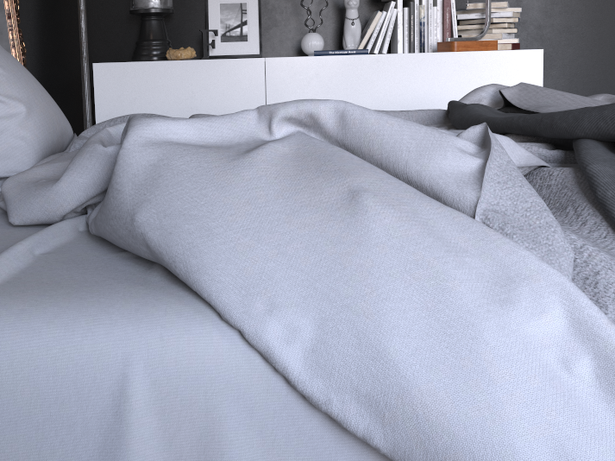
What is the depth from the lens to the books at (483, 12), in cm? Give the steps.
Opposite edges: (458, 14), (521, 11)
True span parallel to the image plane ≈ 36.9 cm
Span in pixels = sqrt((521 - 458)^2 + (14 - 11)^2) = 63 px
Focal length ≈ 760 px
Distance = focal length * true span / span in pixels = 760 * 36.9 / 63 = 445.1 cm
